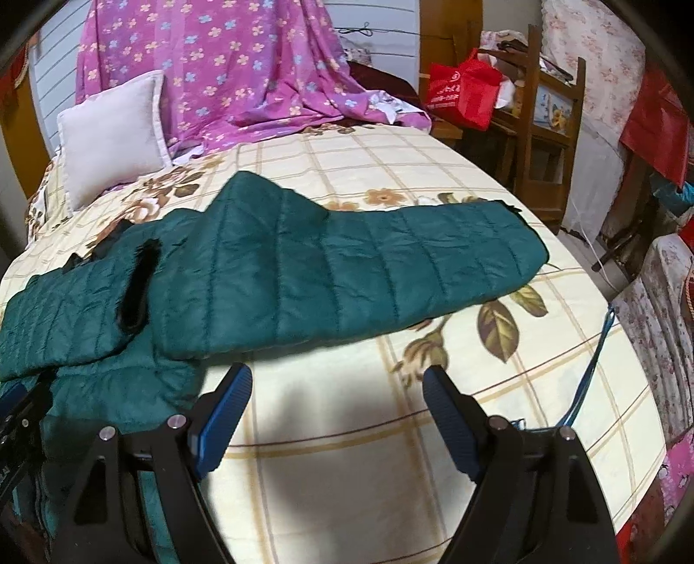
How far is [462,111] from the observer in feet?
2.211

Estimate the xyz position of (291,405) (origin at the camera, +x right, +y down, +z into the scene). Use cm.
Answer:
(-3.1, 7.8, 17.6)

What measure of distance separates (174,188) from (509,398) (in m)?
0.617

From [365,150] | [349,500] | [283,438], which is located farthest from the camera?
[365,150]

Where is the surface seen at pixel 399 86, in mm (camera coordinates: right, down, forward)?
(252, -823, 783)

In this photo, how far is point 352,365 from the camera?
0.632 feet

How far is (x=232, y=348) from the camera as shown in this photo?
0.508 feet

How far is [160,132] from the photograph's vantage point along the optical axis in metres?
0.573

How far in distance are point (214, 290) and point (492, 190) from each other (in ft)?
1.437

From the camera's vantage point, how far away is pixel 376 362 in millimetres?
193

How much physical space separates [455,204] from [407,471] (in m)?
0.287

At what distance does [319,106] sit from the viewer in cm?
69.9

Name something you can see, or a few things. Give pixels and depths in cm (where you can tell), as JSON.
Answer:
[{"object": "red bag", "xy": [464, 93], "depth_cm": 64.9}, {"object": "wooden chair", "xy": [551, 142]}, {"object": "bed", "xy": [433, 173], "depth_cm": 39.7}]

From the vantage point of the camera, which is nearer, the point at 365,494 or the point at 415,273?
the point at 365,494

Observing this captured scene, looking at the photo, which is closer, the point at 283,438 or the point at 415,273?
the point at 283,438

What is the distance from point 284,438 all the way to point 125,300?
0.180 m

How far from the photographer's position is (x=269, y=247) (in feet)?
0.626

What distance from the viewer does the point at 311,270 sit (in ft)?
0.646
